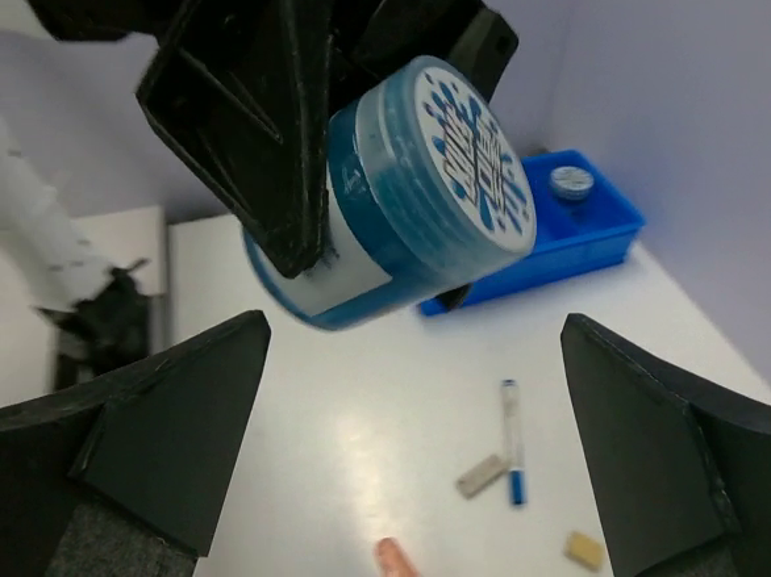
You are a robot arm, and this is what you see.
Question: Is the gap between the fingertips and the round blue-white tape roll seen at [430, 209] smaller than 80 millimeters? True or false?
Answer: true

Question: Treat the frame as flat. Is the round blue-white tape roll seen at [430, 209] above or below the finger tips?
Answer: above

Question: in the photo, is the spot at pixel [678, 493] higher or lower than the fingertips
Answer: lower

